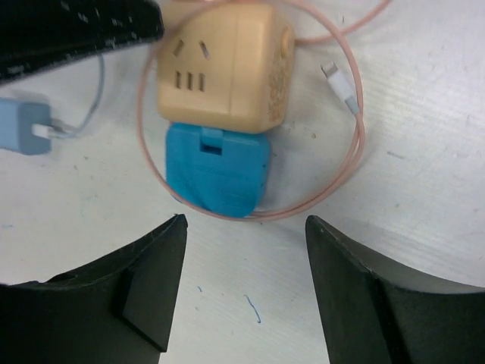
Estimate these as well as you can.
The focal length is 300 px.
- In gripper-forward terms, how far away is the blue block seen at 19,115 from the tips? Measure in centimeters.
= 10.3
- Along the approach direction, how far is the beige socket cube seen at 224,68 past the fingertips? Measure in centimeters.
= 4.5
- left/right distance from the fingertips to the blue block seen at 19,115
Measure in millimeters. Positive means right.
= -174
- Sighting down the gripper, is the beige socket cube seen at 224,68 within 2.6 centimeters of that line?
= no
